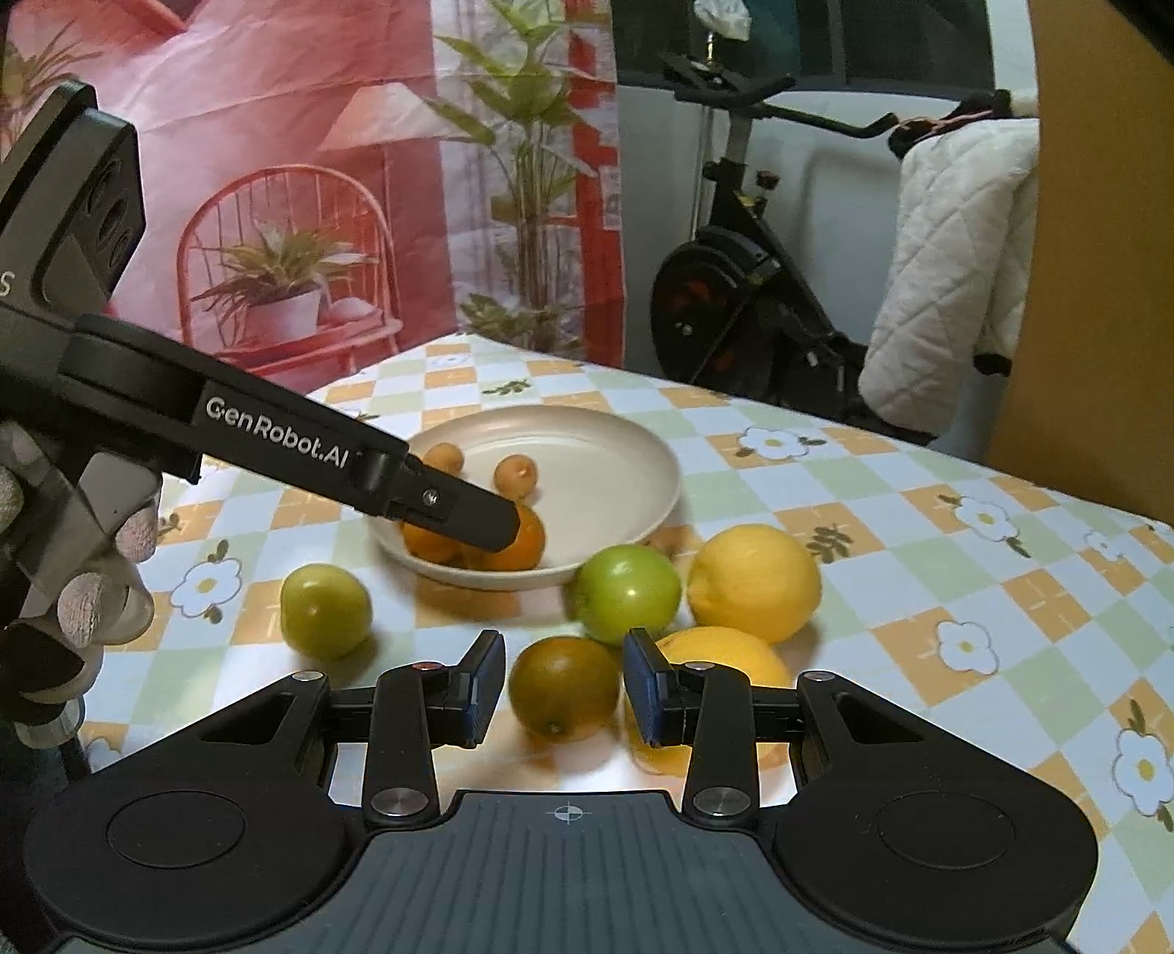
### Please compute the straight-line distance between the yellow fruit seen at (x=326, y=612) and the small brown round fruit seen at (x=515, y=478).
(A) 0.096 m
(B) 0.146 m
(B) 0.146 m

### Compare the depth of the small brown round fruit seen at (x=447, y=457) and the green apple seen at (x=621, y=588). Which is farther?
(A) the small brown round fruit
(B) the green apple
(A) the small brown round fruit

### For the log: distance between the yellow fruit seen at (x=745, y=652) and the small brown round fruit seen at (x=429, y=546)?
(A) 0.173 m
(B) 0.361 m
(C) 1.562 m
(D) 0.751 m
(A) 0.173 m

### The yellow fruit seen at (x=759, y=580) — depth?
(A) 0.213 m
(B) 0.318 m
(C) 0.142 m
(A) 0.213 m

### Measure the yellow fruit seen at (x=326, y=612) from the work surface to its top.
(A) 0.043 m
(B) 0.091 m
(A) 0.043 m

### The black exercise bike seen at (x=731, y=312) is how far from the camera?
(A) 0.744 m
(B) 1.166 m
(B) 1.166 m

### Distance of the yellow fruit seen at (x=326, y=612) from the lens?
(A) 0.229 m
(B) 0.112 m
(A) 0.229 m

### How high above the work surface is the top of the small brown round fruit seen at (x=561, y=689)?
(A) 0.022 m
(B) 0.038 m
(B) 0.038 m

